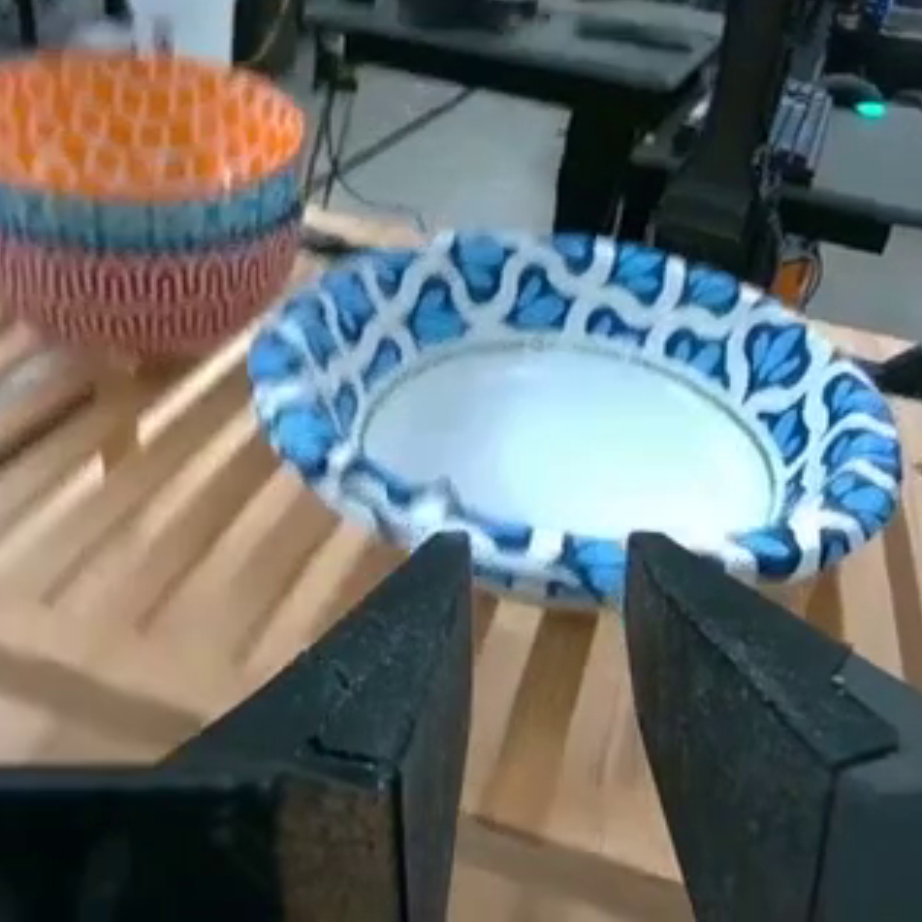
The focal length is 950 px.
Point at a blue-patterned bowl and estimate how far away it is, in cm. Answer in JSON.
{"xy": [551, 397], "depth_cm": 31.6}
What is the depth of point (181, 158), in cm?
36.3
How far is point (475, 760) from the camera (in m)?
0.213
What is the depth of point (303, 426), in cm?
23.3
